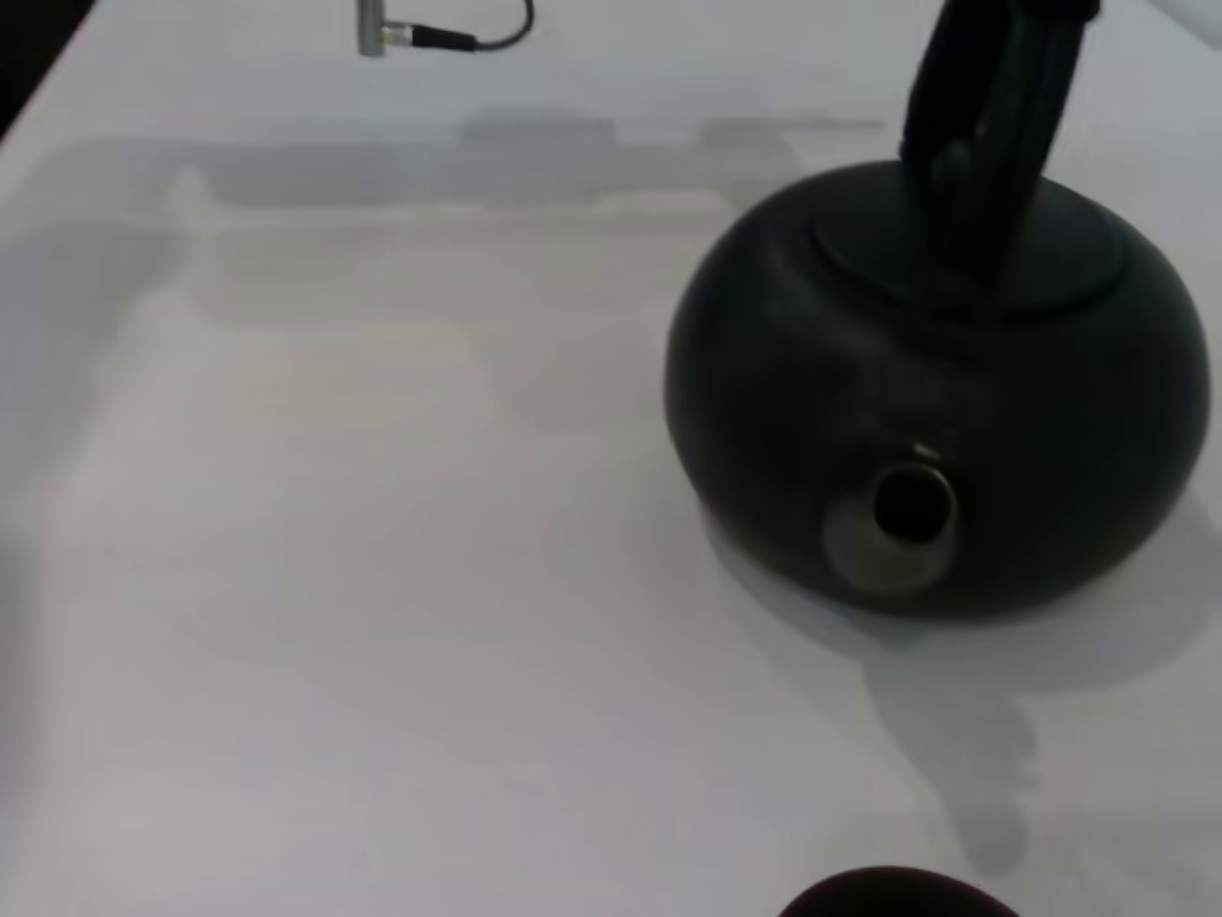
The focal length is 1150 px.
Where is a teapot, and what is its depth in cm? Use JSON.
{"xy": [936, 383], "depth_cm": 24.0}
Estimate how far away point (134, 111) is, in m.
0.530
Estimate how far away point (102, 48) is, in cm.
58.8
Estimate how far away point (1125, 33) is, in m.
0.624
